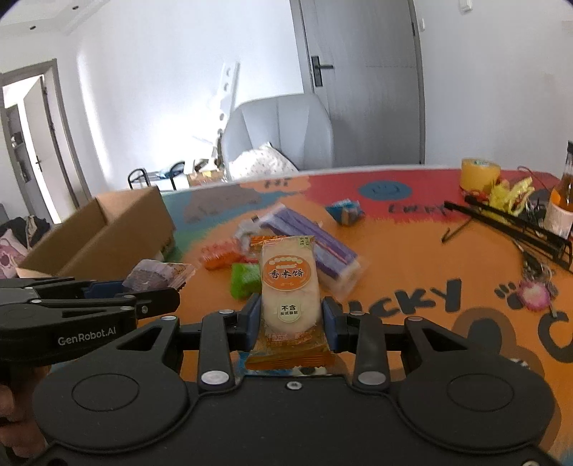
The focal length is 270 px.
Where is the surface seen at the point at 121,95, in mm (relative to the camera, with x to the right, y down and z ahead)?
(-1636, -1326, 1869)

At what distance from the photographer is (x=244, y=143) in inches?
43.17

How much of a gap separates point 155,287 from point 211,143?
6.157 feet

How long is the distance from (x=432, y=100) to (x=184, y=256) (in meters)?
1.846

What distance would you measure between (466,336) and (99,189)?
3.314 meters

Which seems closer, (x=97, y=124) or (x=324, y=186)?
(x=324, y=186)

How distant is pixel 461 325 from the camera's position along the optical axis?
0.655 ft

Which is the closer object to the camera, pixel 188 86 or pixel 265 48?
pixel 265 48

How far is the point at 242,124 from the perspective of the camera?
3.564ft

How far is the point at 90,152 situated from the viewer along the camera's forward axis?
220.3 centimetres

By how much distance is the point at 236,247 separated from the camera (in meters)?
0.319

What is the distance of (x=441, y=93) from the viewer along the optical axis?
1298 millimetres

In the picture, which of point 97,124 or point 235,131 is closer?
point 235,131

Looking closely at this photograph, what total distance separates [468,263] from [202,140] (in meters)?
1.910

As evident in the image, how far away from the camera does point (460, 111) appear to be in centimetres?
111.0

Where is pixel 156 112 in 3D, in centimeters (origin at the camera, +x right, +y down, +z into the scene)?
(-121.4, -108.6, 194.7)

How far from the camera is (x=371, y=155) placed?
1970mm
